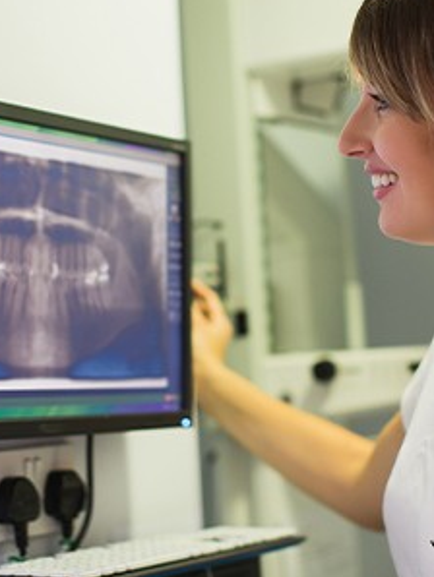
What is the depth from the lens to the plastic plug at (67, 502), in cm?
145.9
